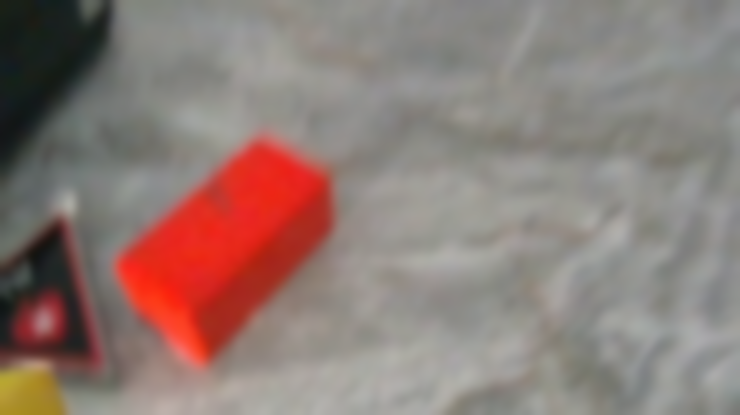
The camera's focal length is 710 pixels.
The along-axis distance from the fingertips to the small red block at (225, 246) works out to 4 inches.
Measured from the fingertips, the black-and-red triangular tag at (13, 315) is 6 inches away.
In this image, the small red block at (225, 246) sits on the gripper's left.
